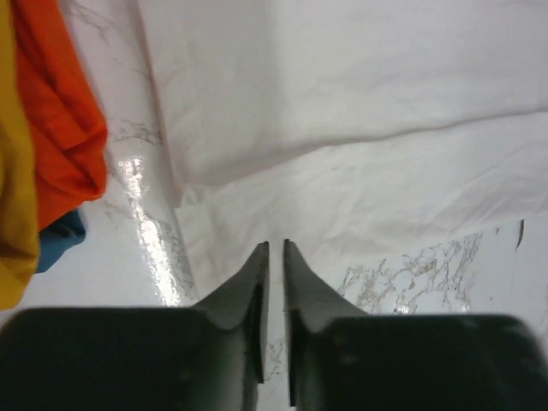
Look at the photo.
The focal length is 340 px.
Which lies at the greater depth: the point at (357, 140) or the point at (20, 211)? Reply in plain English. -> The point at (357, 140) is the farther one.
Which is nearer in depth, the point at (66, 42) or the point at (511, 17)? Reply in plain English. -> The point at (66, 42).
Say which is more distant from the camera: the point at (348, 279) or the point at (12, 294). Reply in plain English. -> Looks like the point at (348, 279).
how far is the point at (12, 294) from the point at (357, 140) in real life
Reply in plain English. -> Roughly 225 mm.
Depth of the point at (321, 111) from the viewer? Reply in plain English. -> Looks like 240 mm.
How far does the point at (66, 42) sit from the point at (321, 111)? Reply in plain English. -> About 157 mm.
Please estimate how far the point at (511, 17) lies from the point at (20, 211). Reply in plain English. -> It comes to 357 mm.
